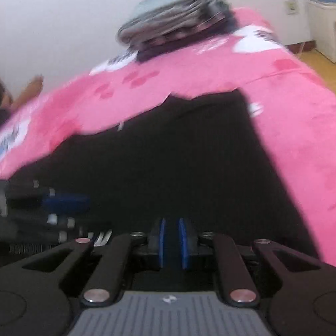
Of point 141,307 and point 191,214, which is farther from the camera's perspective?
point 191,214

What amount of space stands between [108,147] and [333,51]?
1.419m

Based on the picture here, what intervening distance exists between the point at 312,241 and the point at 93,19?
1507 millimetres

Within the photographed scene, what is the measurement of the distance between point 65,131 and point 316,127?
16.78 inches

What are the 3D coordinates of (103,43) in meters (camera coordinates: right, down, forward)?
(-0.383, -0.742, 1.320)

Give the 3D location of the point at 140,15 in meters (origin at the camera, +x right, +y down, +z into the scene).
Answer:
(-0.065, -0.356, 0.500)

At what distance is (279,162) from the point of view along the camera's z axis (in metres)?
0.192

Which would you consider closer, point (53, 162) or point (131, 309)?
point (131, 309)

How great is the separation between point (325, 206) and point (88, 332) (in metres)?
0.166

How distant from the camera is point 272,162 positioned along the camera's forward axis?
0.608 ft

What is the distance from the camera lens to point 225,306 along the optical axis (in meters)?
0.055

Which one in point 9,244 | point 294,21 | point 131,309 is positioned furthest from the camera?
point 294,21

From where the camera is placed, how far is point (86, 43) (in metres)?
1.317

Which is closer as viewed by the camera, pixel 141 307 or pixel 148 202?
pixel 141 307

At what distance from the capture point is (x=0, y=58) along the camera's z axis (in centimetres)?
135.1

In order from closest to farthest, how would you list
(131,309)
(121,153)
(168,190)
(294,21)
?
(131,309)
(168,190)
(121,153)
(294,21)

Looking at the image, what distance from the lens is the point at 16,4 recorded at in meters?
1.116

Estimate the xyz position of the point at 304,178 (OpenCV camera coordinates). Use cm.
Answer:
(10.5, 0.8, 17.2)

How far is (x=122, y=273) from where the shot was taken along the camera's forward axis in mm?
68

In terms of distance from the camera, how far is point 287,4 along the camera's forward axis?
107.7 cm

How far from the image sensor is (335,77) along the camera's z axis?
3.425ft

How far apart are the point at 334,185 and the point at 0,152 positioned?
2.394 ft

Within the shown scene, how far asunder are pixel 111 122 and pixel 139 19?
0.293m
